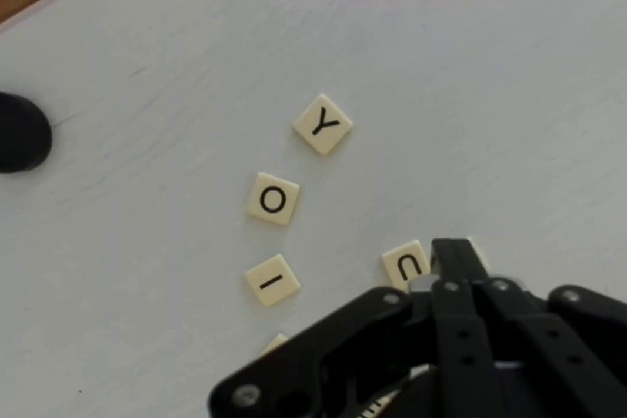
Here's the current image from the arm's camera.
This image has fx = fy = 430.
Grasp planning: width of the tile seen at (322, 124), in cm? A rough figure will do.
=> About 2 cm across.
